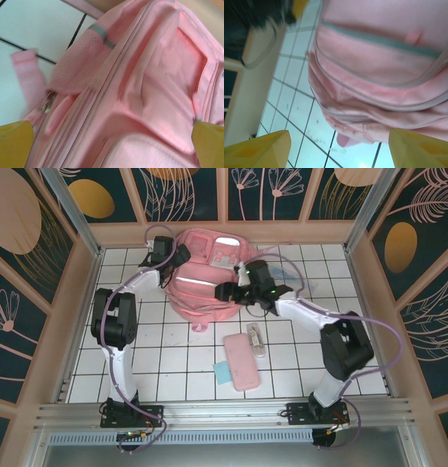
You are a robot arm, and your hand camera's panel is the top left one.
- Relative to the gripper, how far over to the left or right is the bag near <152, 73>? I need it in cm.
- right by 4.3 centimeters
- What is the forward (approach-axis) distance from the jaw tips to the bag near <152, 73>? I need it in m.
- 0.086 meters
